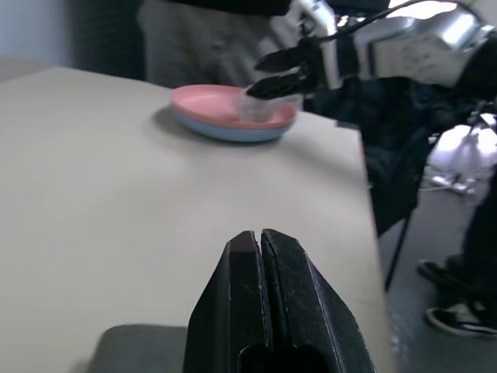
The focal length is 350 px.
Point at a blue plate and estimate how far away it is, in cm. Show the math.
Pixel: (264, 134)
Opposite edges: (179, 122), (282, 135)
Size in the image = √((282 − 179)² + (135 − 122)²) = 104 px
Actual size ≈ 14.3 cm
Distance from the camera = focal length × actual size / size in the image = 350 × 14.3 / 104 = 48.1 cm
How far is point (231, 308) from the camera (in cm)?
6.3
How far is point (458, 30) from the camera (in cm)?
34.9
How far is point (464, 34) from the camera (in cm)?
35.0
